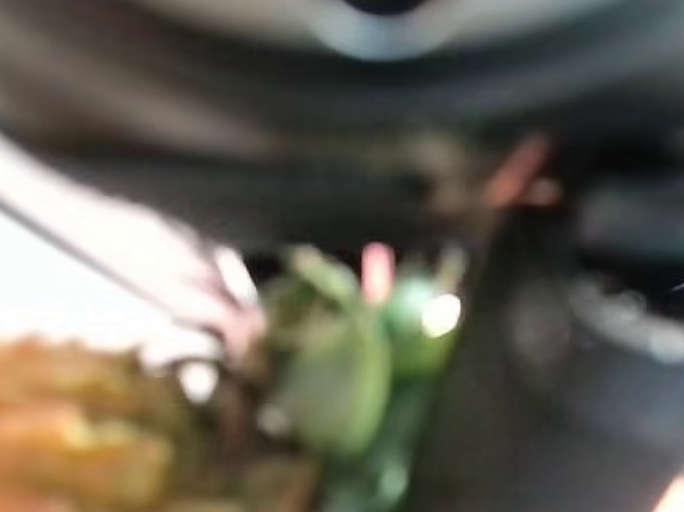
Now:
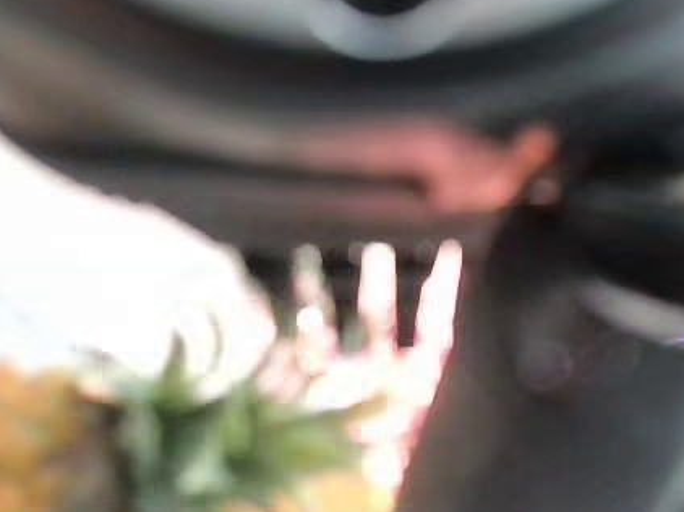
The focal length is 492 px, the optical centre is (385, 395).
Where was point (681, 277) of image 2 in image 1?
on the gripper
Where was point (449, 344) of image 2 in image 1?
moved
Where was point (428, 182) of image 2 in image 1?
on the gripper
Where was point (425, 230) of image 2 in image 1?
on the gripper
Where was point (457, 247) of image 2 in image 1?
on the gripper
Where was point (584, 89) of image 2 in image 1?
on the gripper
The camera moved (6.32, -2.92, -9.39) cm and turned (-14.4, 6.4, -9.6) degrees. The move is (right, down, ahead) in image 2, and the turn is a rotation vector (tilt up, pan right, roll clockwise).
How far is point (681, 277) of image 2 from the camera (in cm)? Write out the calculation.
In image 1: it moves with the camera, so can't triangulate
Depth by eye: about 5.4 cm
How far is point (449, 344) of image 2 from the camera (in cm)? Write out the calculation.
In image 1: it moved, so can't triangulate
Depth by eye: about 7.0 cm
